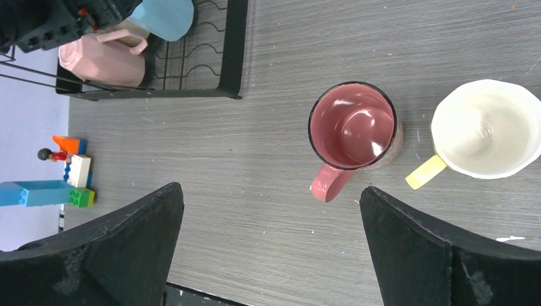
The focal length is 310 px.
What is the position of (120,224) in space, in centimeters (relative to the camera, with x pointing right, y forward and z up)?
(-4.6, 9.4, -2.2)

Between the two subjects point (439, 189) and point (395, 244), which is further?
point (439, 189)

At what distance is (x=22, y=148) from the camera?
68.0 centimetres

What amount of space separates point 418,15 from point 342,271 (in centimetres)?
34.6

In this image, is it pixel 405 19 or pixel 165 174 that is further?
pixel 165 174

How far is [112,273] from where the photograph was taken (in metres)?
0.09

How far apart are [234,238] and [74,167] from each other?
0.39 m

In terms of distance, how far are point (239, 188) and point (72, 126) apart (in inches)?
18.20

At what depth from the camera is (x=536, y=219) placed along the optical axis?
1.035 feet

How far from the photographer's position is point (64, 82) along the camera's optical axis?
595 millimetres

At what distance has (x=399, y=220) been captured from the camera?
0.10m

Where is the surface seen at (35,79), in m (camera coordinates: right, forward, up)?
(-0.530, 0.692, 0.165)

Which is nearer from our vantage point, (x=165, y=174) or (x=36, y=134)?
(x=165, y=174)

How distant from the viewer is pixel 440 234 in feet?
0.28

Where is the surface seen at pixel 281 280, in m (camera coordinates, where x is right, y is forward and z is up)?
(0.017, 0.445, -0.188)

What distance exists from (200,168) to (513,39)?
462mm

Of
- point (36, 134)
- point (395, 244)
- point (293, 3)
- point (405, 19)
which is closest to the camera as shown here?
point (395, 244)

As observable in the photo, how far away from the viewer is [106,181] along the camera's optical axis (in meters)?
0.63

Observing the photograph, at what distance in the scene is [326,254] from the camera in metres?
0.42

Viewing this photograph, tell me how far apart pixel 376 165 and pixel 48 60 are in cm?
76.7

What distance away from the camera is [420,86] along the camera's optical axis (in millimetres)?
374

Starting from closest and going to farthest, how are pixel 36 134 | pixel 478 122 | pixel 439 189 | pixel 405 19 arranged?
pixel 478 122 < pixel 439 189 < pixel 405 19 < pixel 36 134

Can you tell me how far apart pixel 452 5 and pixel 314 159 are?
25.6 centimetres
